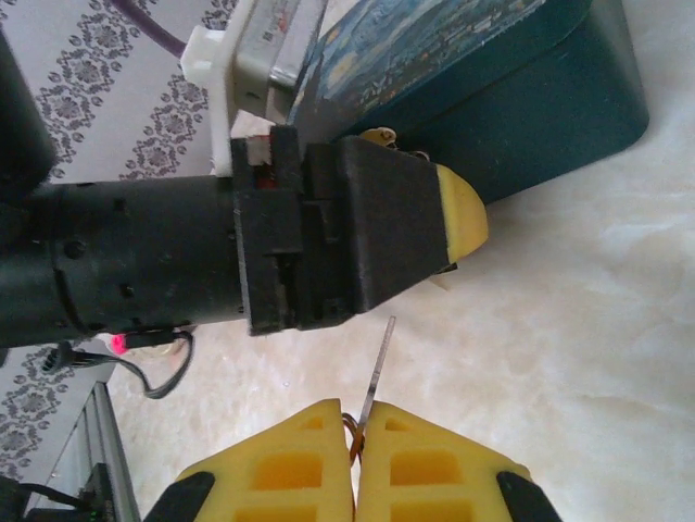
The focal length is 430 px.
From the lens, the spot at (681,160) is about 15.6 centimetres away.
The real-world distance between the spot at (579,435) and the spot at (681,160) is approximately 10.7 centimetres.
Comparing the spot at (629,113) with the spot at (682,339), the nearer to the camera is the spot at (682,339).
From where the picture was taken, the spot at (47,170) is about 11.9 centimetres away.
